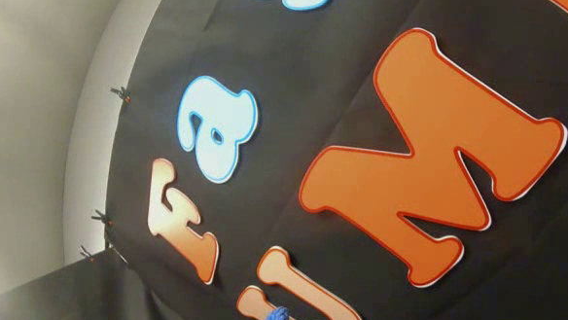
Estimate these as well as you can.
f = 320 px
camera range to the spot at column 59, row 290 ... 34 inches.
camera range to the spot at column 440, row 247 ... 17 inches.
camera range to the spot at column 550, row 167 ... 13 inches.
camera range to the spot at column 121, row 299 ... 36 inches.
